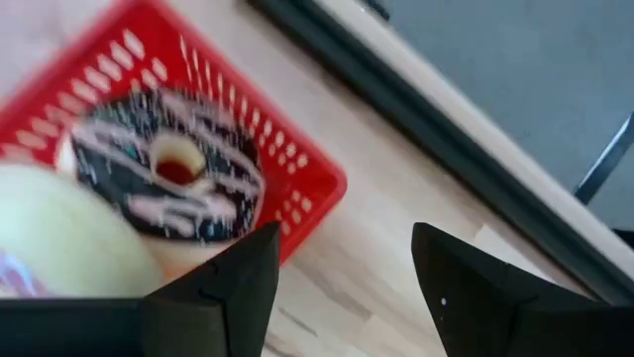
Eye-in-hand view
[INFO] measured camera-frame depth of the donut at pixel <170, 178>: 5 in
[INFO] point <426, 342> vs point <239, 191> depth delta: 3 in
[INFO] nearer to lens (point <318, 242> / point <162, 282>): Point <162, 282>
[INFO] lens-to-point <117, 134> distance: 5 in
